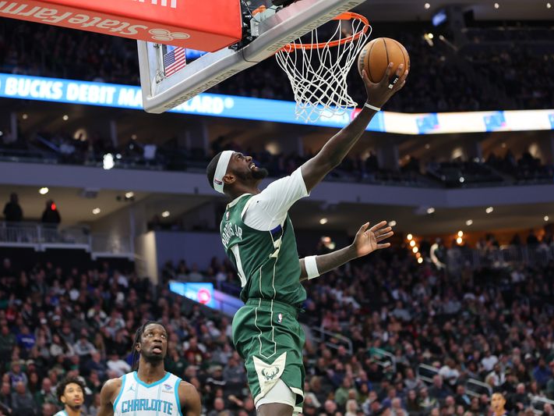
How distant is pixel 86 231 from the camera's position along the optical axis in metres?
24.4

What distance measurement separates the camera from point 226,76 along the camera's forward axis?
224 inches

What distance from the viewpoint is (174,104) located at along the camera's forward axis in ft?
19.8

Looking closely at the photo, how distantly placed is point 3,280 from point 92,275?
217cm

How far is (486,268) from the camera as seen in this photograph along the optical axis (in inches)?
1137

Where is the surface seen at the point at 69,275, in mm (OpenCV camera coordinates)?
(-4584, 1482, 21266)

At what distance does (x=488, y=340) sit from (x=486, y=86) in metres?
14.4

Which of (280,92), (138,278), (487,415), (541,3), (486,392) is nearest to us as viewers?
(487,415)

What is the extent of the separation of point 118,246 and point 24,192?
2720 mm

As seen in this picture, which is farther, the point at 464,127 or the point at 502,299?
the point at 464,127

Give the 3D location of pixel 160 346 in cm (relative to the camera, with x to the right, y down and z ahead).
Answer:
(-69, 83, 575)

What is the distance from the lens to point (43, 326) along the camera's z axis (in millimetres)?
16017

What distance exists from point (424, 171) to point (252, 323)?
2791 cm

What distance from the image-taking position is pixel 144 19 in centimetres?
504

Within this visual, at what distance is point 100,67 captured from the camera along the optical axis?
85.4 feet

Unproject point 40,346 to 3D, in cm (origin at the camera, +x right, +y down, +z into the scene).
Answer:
(-372, 218, 1514)

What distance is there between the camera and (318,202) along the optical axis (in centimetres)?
2838

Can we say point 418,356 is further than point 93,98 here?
No

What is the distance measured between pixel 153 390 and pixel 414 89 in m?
27.3

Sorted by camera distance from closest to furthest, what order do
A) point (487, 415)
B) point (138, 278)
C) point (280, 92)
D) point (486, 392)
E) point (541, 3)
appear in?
point (487, 415) < point (486, 392) < point (138, 278) < point (280, 92) < point (541, 3)

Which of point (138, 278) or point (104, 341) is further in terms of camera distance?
point (138, 278)

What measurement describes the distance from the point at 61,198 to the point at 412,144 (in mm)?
13132

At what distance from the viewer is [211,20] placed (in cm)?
530
